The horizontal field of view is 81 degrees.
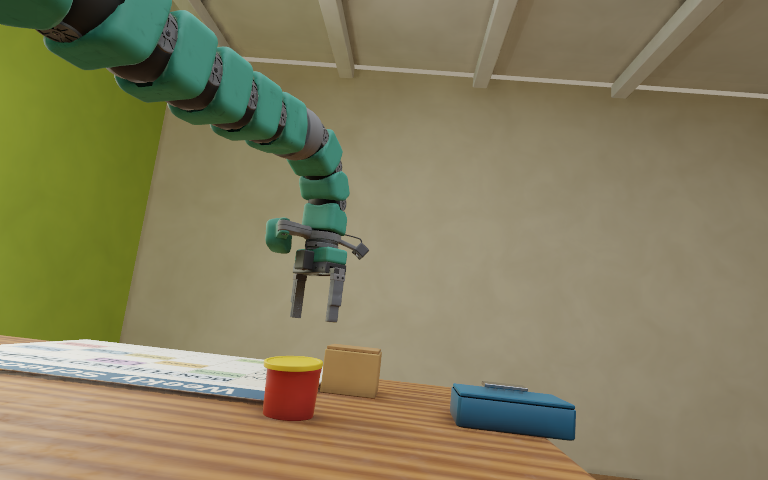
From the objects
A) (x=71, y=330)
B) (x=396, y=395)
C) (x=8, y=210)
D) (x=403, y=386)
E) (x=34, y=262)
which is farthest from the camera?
(x=71, y=330)

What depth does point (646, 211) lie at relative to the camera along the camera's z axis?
3548 mm

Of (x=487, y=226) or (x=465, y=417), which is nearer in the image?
(x=465, y=417)

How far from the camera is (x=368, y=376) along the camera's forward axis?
1.054 metres

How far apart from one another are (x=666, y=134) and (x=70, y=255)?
4445 millimetres

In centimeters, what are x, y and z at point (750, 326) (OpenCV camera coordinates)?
(272.4, 64.3, 336.3)

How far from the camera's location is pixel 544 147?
12.062ft

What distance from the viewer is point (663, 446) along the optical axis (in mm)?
3248

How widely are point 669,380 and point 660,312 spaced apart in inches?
19.43

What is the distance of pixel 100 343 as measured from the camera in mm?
1446

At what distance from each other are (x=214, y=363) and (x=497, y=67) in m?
3.202

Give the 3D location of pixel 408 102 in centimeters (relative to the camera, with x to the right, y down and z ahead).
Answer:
(20.6, -115.5, 379.9)

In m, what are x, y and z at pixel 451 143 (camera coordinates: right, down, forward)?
(0.555, -0.793, 3.719)

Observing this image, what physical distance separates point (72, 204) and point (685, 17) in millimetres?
3898

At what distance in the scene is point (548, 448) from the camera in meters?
0.761

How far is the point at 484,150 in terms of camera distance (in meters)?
3.695

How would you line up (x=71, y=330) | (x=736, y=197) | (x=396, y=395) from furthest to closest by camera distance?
(x=736, y=197)
(x=71, y=330)
(x=396, y=395)

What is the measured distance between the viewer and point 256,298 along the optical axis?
11.713ft

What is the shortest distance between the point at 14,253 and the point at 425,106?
295.7 centimetres

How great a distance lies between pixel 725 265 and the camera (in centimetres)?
344.8

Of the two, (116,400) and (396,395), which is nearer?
(116,400)

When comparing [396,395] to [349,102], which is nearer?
[396,395]

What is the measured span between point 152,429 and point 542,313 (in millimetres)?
3221
